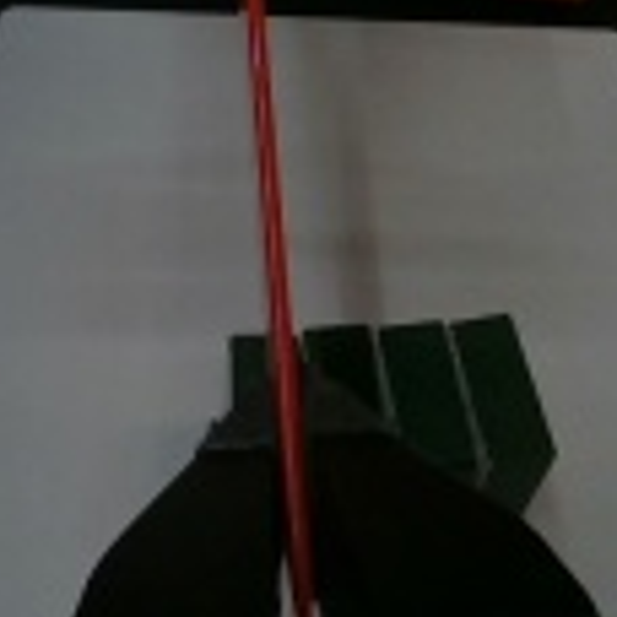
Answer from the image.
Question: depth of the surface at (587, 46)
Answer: About 32.8cm

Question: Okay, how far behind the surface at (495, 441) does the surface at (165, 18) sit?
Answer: About 9.8cm

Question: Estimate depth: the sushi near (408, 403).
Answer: About 21.0cm

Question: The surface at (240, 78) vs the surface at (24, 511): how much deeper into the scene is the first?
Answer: About 7.7cm

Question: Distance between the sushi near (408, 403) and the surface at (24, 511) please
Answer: About 10.4cm

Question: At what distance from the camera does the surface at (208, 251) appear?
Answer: About 26.4cm

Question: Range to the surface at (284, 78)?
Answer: About 30.0cm

